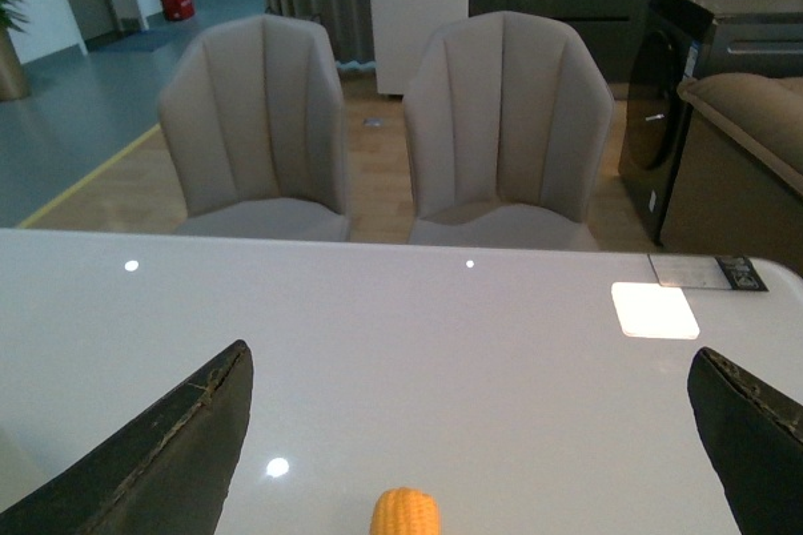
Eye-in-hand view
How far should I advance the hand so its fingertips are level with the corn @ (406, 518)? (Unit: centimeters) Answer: approx. 14.3 centimeters
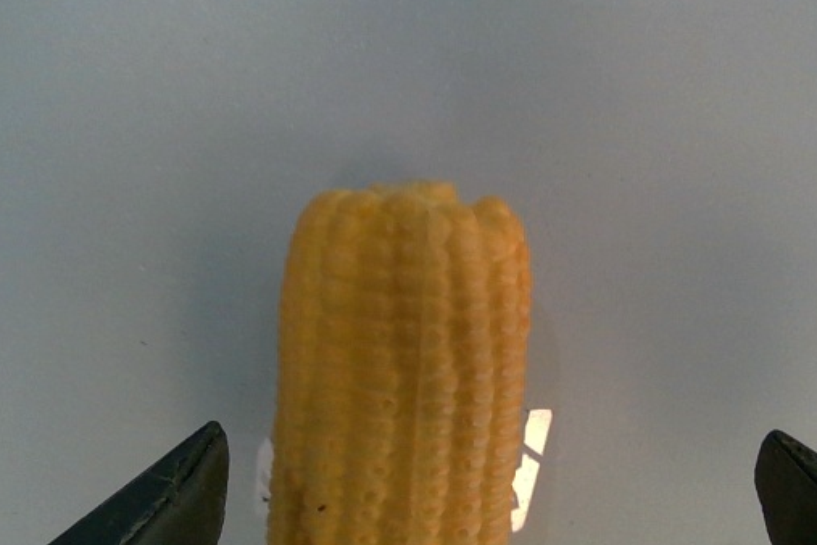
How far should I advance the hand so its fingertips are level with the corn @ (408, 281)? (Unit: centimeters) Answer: approx. 2.2 centimeters
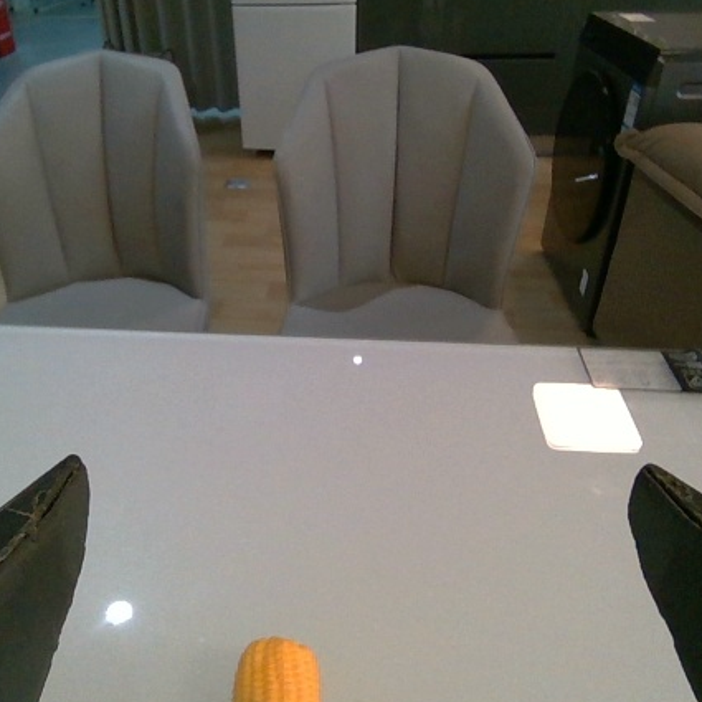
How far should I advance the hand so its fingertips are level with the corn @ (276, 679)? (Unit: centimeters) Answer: approx. 14.0 centimeters
